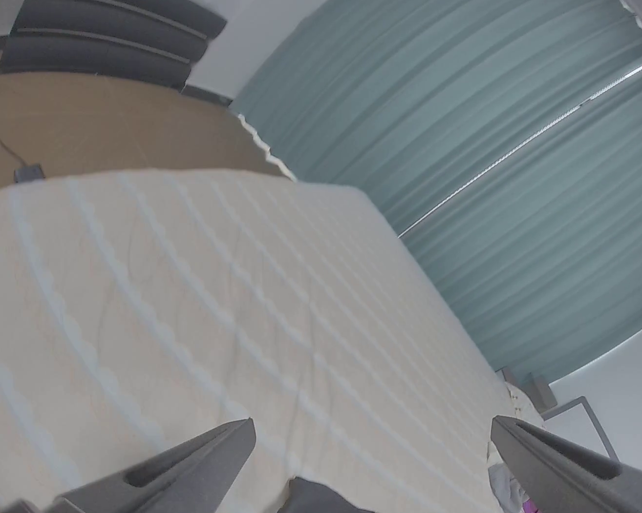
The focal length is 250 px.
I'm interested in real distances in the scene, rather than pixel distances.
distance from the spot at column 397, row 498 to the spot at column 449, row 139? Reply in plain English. Estimated: 1.695 meters.
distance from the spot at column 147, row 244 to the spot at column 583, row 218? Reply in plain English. Estimated: 1.972 meters.
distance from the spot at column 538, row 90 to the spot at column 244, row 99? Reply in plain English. Estimated: 2.049 meters.
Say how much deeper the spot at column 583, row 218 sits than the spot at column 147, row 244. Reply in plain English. About 0.771 meters.
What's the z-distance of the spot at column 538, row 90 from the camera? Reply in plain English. Depth: 1.062 meters.
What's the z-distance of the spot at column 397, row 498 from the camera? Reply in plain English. That's 0.261 meters.
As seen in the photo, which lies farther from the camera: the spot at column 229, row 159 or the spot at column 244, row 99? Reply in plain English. I think the spot at column 244, row 99.
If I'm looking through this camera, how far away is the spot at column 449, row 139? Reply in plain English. Roughly 1.378 meters.
